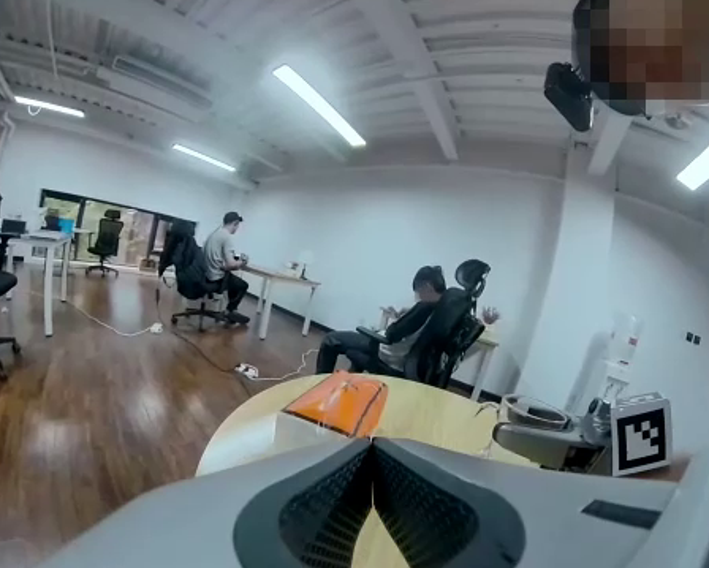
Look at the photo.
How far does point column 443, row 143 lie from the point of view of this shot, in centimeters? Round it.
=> 259 centimeters, roughly.
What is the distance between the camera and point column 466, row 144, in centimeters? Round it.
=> It's about 277 centimeters away.
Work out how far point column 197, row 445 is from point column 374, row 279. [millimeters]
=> Best guess: 2933 millimeters.
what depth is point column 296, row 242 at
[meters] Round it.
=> Maybe 4.58 meters.
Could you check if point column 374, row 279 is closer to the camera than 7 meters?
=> Yep.
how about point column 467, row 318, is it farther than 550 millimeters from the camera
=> Yep.
